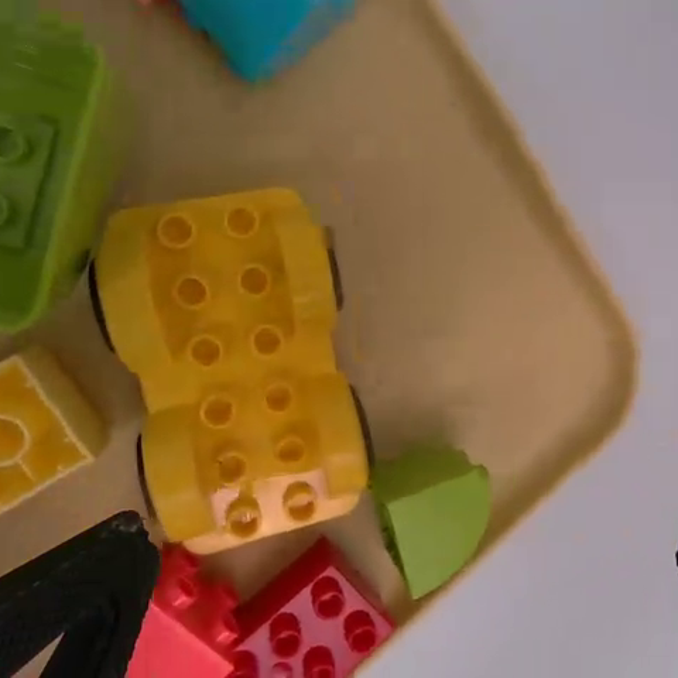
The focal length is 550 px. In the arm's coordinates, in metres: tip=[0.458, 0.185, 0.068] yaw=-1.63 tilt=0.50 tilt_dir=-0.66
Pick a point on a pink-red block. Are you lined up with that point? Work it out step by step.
Pink-red block: at (317, 620)
Going straight down, the gripper lands at: (352, 460)
Error right in the picture ≈ -0.009 m
Error up in the picture ≈ -0.054 m
Picture right, in the arm's axes = (cos(yaw), sin(yaw)) = (cos(-1.63), sin(-1.63)) = (-0.059, -0.998)
Picture up, in the arm's axes = (-sin(yaw), cos(yaw)) = (0.998, -0.059)
Move = error right × picture right + error up × picture up = -0.009 × (-0.059, -0.998) + (-0.054) × (0.998, -0.059) = (-0.053, 0.012) m
Goal = tip + move = (0.458, 0.185) + (-0.053, 0.012) = (0.405, 0.197) m
Length of the move = √((-0.053)² + 0.012²) = 0.054 m
Lined up (within 0.02 m)? 0.054 ≥ 0.02, so no
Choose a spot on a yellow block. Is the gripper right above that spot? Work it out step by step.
Yellow block: at (24, 427)
Going straight down, the gripper lands at: (352, 460)
Error right in the picture ≈ -0.081 m
Error up in the picture ≈ 0.012 m
Picture right, in the arm's axes = (cos(yaw), sin(yaw)) = (cos(-1.63), sin(-1.63)) = (-0.059, -0.998)
Picture up, in the arm's axes = (-sin(yaw), cos(yaw)) = (0.998, -0.059)
Move = error right × picture right + error up × picture up = -0.081 × (-0.059, -0.998) + 0.012 × (0.998, -0.059) = (0.017, 0.080) m
Goal = tip + move = (0.458, 0.185) + (0.017, 0.080) = (0.475, 0.265) m
Length of the move = √(0.017² + 0.080²) = 0.082 m
Lined up (within 0.02 m)? 0.082 ≥ 0.02, so no
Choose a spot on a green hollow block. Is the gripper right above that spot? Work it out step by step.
Green hollow block: at (432, 495)
Going straight down, the gripper lands at: (352, 460)
Error right in the picture ≈ 0.024 m
Error up in the picture ≈ -0.014 m
Picture right, in the arm's axes = (cos(yaw), sin(yaw)) = (cos(-1.63), sin(-1.63)) = (-0.059, -0.998)
Picture up, in the arm's axes = (-sin(yaw), cos(yaw)) = (0.998, -0.059)
Move = error right × picture right + error up × picture up = 0.024 × (-0.059, -0.998) + (-0.014) × (0.998, -0.059) = (-0.015, -0.023) m
Goal = tip + move = (0.458, 0.185) + (-0.015, -0.023) = (0.443, 0.162) m
Length of the move = √((-0.015)² + (-0.023)²) = 0.027 m
Lined up (within 0.02 m)? 0.027 ≥ 0.02, so no
